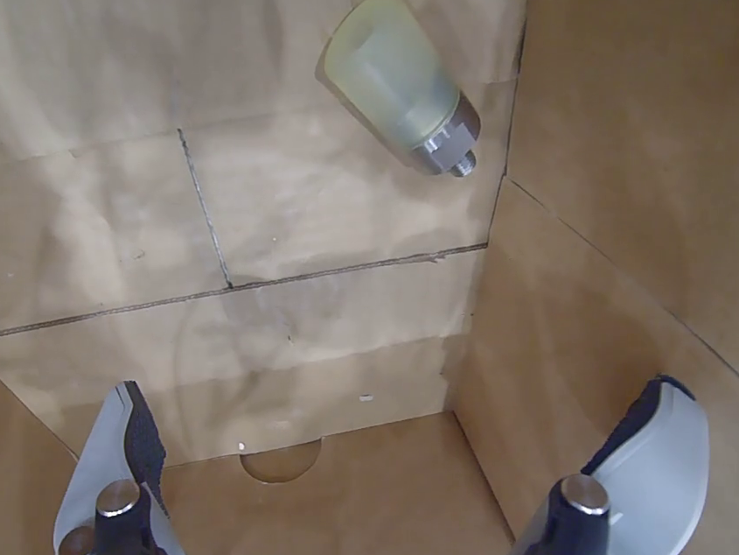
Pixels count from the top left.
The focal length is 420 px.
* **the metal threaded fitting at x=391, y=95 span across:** 2.9 cm.
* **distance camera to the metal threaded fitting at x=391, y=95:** 12.8 cm.
